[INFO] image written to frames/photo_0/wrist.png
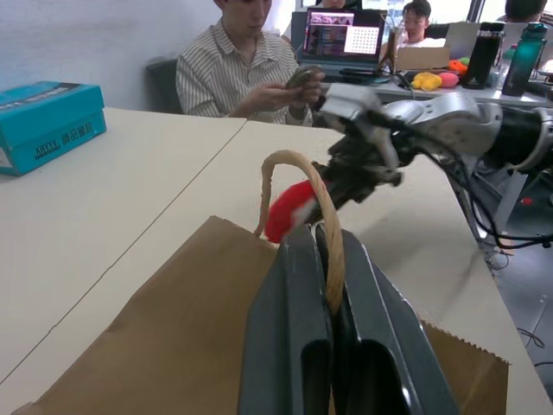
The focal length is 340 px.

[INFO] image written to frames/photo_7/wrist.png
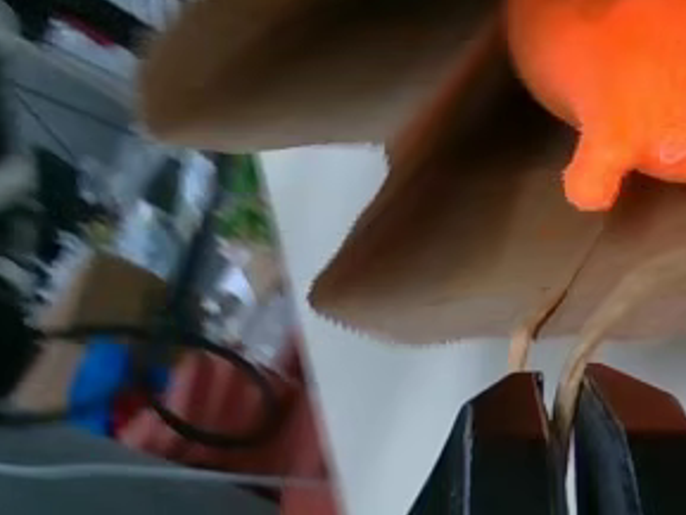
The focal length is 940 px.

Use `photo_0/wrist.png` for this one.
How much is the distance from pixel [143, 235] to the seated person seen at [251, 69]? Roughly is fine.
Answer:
Straight line: 70 cm.
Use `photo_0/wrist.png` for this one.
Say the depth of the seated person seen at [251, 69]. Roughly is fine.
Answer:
Its depth is about 97 cm.
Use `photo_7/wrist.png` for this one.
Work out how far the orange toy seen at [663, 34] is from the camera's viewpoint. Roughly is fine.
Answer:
I'd estimate 13 cm.
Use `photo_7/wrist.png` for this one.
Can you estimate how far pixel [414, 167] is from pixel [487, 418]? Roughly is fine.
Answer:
Close to 9 cm.
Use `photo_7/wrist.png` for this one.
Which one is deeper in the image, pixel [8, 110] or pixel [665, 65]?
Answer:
Pixel [8, 110] is farther.
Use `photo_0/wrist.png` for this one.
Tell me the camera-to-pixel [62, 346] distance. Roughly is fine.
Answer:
29 cm from the camera.
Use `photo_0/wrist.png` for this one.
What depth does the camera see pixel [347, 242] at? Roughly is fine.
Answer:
It's 8 cm away.
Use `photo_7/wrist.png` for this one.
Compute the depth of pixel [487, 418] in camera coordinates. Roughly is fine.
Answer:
Maybe 8 cm.
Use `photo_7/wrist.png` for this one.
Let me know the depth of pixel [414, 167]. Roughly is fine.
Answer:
Estimated at 16 cm.
